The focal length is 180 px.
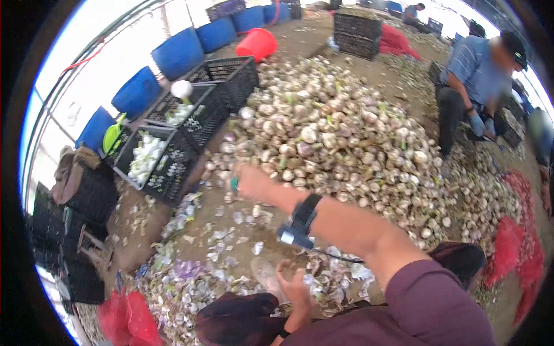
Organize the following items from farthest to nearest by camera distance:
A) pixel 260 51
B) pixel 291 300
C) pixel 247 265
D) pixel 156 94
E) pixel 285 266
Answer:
pixel 156 94, pixel 260 51, pixel 247 265, pixel 285 266, pixel 291 300

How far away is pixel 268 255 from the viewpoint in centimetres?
69.3

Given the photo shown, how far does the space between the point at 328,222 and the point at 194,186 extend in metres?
0.821

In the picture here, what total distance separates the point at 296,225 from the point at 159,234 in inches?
33.77

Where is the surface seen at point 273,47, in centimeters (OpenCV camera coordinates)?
(-14.7, -99.4, 109.4)

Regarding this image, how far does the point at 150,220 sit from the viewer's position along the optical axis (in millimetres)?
664

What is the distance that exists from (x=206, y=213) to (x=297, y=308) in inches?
26.94

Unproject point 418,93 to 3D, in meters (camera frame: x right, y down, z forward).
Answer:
(1.117, -0.744, 1.153)

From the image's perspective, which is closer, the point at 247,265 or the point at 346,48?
the point at 247,265

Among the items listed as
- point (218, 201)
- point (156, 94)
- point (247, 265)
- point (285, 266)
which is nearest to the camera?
point (285, 266)

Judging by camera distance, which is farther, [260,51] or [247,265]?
[260,51]

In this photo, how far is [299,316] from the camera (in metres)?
0.288

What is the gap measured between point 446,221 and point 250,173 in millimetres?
1006

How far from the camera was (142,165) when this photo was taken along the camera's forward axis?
0.643 m

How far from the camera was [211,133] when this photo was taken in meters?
0.832

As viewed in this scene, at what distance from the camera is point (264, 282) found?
1.972 ft

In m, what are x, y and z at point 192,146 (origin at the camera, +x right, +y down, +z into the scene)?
(-0.477, -0.144, 0.739)

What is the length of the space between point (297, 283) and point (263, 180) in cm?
23.1

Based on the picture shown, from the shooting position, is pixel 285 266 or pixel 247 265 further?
pixel 247 265

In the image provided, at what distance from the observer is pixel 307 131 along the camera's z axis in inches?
26.41

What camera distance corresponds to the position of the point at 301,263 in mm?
674

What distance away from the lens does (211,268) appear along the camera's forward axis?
0.666m

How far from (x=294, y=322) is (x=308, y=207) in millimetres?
260
